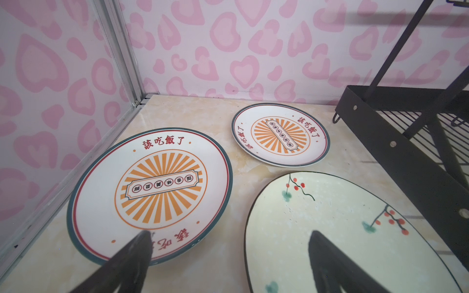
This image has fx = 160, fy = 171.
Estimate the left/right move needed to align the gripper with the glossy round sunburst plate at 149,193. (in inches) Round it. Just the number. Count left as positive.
4
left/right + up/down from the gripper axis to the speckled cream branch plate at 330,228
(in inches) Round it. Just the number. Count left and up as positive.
-5, -3
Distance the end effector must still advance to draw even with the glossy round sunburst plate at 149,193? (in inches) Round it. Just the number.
4
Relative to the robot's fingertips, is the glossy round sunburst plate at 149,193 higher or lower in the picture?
higher
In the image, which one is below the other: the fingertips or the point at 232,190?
the fingertips
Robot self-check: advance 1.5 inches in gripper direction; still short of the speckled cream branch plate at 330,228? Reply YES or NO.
YES
